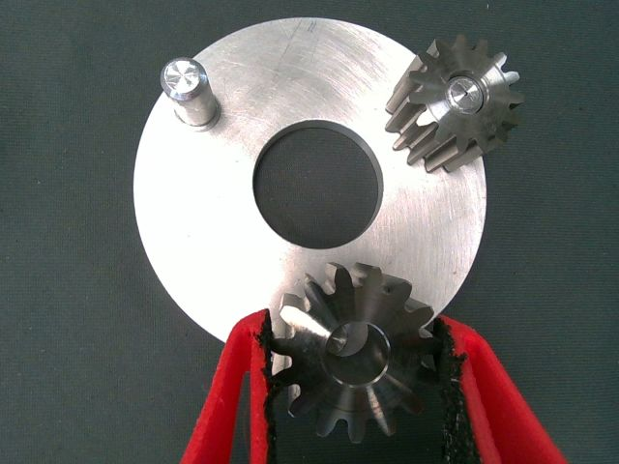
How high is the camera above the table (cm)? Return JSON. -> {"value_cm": 14.5}
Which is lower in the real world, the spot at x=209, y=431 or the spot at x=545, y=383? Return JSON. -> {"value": "spot at x=545, y=383"}
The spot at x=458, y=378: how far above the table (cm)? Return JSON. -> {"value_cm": 7.0}
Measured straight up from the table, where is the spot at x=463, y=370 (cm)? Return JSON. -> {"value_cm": 7.0}
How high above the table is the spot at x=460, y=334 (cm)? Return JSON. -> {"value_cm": 6.3}
